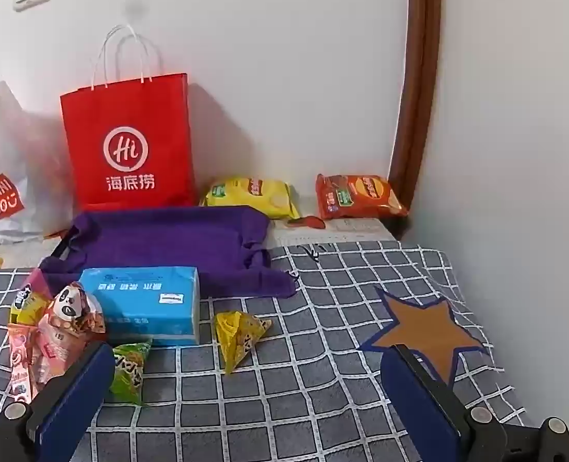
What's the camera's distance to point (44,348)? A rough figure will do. It's about 242 mm away.
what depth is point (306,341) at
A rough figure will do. Around 357 mm.
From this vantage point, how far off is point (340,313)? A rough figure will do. Maybe 402 mm.
